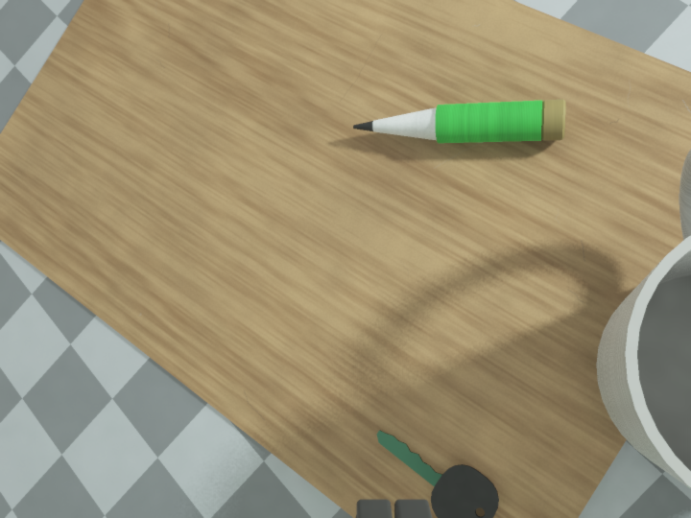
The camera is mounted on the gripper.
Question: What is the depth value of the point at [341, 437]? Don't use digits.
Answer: thirty centimetres

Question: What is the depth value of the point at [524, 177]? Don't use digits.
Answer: thirty centimetres

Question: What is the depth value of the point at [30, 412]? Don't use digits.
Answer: thirty-five centimetres

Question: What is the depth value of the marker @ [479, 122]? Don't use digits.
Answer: twenty-nine centimetres

